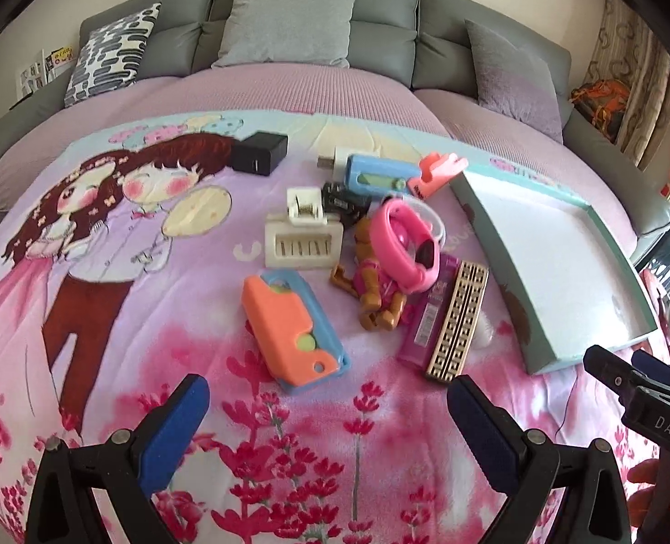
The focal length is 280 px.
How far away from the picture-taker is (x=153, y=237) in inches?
7.57

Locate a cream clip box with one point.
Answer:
(302, 242)

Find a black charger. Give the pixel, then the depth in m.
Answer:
(259,153), 0.237 m

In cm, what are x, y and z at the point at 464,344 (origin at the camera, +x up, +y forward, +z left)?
(-4.1, 14.8, -7.6)

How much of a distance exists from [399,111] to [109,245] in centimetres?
51.1

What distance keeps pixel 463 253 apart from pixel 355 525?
21.5cm

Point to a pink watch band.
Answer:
(403, 247)

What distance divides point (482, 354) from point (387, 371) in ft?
0.230

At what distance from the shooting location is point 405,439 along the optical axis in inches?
5.01

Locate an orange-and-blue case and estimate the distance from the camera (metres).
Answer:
(293, 329), 0.141 metres

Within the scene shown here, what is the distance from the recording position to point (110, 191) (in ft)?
0.716

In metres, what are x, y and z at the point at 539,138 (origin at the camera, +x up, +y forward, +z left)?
(0.422, 0.616, -0.620)

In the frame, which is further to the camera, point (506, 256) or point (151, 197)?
point (151, 197)

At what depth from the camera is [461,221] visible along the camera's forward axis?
0.253 metres

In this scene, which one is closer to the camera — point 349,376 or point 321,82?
point 349,376

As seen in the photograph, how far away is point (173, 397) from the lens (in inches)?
3.08

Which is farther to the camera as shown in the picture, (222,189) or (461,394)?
(222,189)

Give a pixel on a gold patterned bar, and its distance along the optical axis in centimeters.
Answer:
(458, 320), 15.5 centimeters

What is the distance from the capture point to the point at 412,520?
0.316 ft

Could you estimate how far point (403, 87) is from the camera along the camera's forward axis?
0.690 meters

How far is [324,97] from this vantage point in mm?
451

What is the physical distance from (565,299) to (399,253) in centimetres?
20.2
